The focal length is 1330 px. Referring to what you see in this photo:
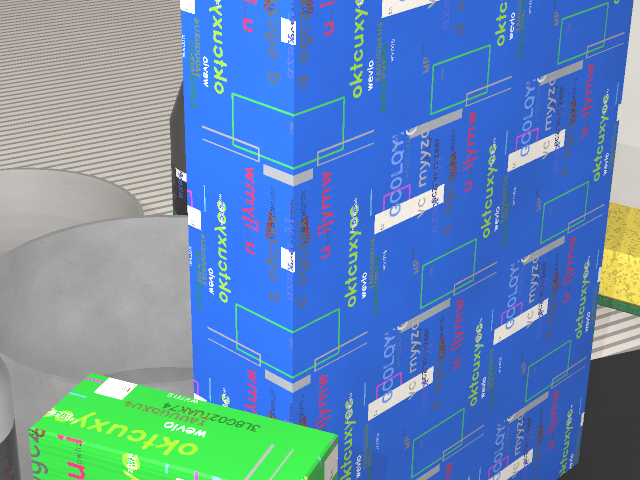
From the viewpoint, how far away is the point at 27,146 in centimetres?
103.8

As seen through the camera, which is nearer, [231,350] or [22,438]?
[231,350]

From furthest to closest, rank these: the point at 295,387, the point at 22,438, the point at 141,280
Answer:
1. the point at 141,280
2. the point at 22,438
3. the point at 295,387

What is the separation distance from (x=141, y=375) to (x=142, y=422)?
310 millimetres

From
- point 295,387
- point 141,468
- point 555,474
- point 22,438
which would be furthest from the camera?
point 555,474

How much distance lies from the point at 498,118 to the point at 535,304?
10.5cm

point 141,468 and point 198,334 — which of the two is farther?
point 198,334

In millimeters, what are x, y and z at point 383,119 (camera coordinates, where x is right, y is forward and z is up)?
(22, 465, 42)

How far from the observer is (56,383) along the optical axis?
560mm

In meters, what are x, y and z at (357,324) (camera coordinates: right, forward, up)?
(0.014, 0.492, -0.031)

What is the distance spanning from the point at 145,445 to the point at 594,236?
10.65 inches

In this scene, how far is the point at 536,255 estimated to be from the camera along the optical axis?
57.3cm

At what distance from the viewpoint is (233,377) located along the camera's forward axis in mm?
498

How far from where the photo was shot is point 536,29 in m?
0.517

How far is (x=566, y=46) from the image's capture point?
1.763 ft

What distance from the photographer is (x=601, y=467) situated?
669mm

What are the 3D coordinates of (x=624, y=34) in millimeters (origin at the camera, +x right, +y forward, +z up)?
(130, 569, 88)

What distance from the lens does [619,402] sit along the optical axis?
72.2 cm

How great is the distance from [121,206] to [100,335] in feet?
0.504

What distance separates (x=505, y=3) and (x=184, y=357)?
0.321 metres

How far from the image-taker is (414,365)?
0.530 metres

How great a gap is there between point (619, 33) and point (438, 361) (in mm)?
160

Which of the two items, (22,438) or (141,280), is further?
(141,280)
